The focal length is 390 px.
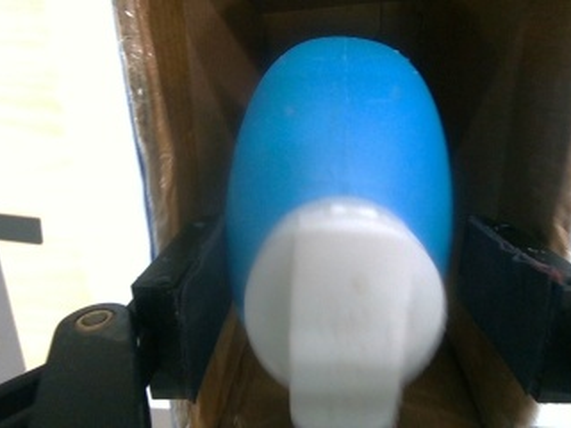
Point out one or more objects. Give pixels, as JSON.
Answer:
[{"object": "blue bottle", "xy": [341, 152]}]

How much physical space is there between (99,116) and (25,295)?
0.172 meters

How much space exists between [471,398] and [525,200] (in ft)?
0.237

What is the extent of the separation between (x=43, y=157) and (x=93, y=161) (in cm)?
4.2

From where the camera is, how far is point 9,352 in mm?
1251

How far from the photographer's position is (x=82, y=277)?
0.323 meters

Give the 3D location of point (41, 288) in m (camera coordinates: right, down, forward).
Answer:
(-0.201, 0.061, 0.331)

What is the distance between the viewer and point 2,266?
1.080ft

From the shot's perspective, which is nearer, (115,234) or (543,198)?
(543,198)

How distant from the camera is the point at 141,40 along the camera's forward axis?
0.297ft

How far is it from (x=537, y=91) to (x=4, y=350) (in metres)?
1.555

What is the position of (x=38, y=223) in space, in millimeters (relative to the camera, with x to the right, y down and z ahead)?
(-193, 8, 314)

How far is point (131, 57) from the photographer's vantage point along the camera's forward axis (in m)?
0.090

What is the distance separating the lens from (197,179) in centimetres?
10.1

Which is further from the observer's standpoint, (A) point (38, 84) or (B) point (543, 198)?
(A) point (38, 84)

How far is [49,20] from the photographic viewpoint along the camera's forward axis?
0.262 m

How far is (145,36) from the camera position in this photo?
0.299ft

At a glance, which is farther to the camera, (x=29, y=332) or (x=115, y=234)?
(x=29, y=332)
